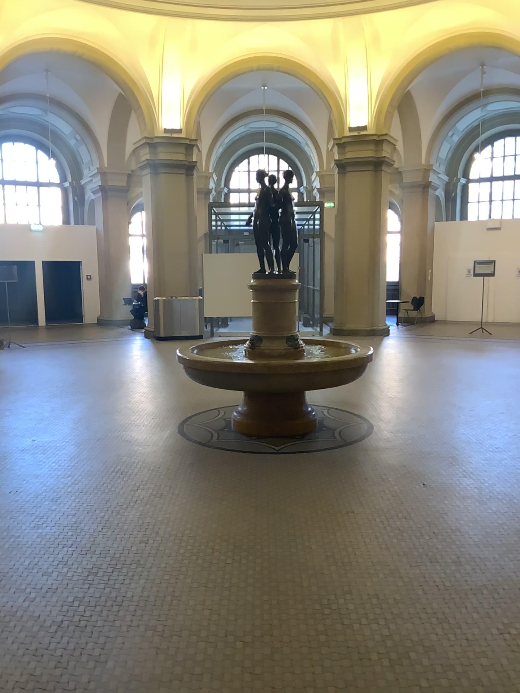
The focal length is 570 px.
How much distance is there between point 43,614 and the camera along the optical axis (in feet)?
8.57

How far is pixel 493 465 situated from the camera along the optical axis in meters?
4.47

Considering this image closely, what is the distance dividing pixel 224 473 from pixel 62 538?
54.9 inches

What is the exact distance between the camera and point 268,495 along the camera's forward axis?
13.1 ft

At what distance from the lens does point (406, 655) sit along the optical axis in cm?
233

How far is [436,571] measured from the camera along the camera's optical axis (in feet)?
9.73

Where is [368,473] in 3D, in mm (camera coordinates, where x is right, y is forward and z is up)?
(837, 4387, -1031)

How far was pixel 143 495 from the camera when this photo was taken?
3.99m

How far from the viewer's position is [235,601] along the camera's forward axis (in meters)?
2.71

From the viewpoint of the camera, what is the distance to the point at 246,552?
3180mm

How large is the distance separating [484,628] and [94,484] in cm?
277

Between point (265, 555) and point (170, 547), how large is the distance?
544 mm

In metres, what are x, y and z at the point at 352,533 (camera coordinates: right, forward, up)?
(0.55, 3.41, -1.15)

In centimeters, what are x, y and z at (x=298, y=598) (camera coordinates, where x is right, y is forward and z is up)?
(19, 273, -123)

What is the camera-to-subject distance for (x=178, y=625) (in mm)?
2529
